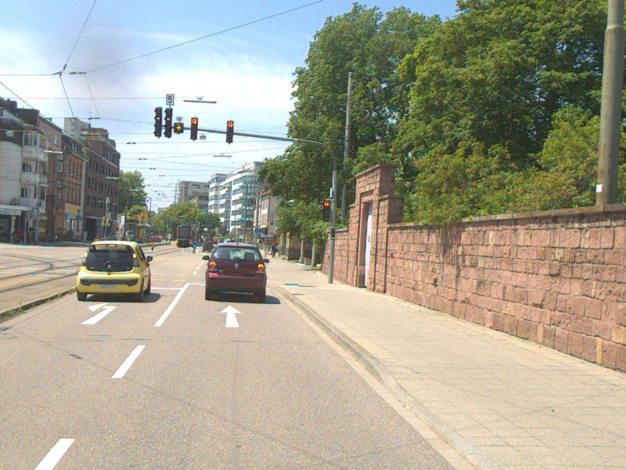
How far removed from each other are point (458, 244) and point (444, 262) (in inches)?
45.7

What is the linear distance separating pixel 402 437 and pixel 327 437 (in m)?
0.60

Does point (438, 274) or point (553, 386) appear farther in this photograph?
point (438, 274)

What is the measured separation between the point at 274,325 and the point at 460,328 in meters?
3.39

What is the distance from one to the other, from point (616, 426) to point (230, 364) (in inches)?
191

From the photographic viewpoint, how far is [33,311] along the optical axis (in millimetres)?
17260

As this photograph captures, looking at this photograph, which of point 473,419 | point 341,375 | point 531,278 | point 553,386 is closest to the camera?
point 473,419

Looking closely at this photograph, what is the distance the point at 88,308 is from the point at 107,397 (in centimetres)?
1024

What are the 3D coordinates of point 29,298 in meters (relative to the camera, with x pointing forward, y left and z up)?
(18.84, 6.50, -1.39)

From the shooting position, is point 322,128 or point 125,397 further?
point 322,128

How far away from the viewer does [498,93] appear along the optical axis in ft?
97.6

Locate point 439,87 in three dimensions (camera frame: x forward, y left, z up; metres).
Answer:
(32.86, -4.88, 5.42)

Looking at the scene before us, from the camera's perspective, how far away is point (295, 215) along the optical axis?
59330mm

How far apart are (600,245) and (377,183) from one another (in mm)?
15987

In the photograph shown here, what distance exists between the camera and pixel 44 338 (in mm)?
12711

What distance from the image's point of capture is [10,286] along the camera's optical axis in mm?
22950

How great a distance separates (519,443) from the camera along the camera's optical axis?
655cm

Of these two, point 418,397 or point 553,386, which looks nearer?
point 418,397

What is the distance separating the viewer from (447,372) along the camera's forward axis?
32.4 feet

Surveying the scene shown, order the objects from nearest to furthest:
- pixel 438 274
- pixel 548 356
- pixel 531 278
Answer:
1. pixel 548 356
2. pixel 531 278
3. pixel 438 274

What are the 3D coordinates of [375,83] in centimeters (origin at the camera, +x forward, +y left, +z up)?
(4196, -310, 714)

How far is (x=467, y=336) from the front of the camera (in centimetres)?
1342

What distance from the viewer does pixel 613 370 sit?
10311 millimetres
